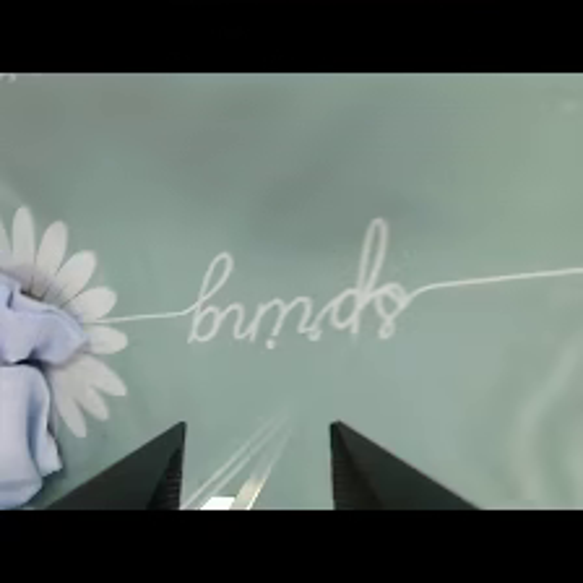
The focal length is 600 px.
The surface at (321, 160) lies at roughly 225 mm from the camera.
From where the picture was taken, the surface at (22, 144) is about 282 mm away.
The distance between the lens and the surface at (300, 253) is 239 mm.
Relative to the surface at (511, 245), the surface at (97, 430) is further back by 107 mm.
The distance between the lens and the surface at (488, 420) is 226 mm.
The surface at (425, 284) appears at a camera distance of 222 mm.
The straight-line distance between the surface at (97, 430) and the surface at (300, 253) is 151 mm.
